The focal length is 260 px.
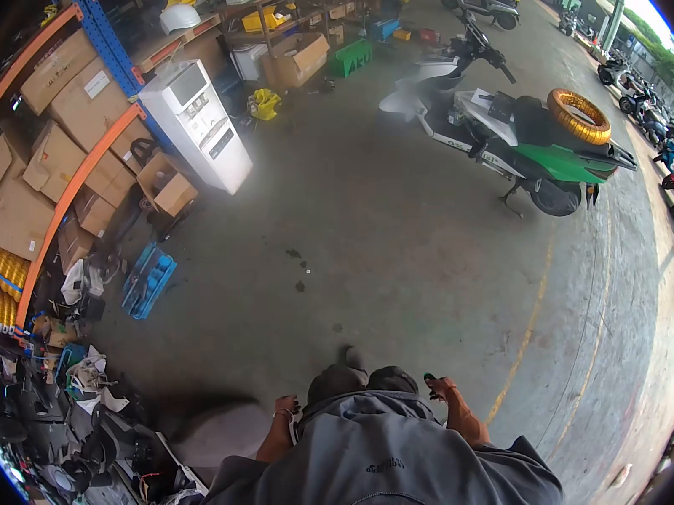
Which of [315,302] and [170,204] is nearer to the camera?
[315,302]

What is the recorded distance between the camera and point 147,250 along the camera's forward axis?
150.7cm

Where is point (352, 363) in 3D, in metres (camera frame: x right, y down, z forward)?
(0.087, 0.631, 1.379)

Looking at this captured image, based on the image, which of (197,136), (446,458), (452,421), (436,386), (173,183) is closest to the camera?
(446,458)

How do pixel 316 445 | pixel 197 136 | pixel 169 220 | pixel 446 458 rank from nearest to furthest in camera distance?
1. pixel 446 458
2. pixel 316 445
3. pixel 197 136
4. pixel 169 220

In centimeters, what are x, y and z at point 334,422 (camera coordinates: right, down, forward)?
(-0.5, 30.0, 38.8)

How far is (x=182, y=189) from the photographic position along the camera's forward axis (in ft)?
5.468

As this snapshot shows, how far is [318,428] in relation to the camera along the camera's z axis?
35.2cm

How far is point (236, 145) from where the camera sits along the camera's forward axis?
5.245ft

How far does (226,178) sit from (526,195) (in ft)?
7.383

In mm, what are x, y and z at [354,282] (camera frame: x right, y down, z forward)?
(101, 176, 1526)

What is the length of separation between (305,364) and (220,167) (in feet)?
4.522

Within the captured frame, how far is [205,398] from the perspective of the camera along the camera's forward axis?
1.291 metres

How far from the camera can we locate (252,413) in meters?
1.191

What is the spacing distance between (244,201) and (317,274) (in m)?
0.813

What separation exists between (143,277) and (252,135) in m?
1.579

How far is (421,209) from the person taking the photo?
1685 mm

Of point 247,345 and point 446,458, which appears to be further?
point 247,345

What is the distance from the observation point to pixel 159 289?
159.2cm

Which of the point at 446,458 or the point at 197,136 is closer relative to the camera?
the point at 446,458

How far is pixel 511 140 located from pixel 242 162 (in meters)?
1.837

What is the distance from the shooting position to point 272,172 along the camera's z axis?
6.315 feet

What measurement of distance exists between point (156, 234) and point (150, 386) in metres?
1.195
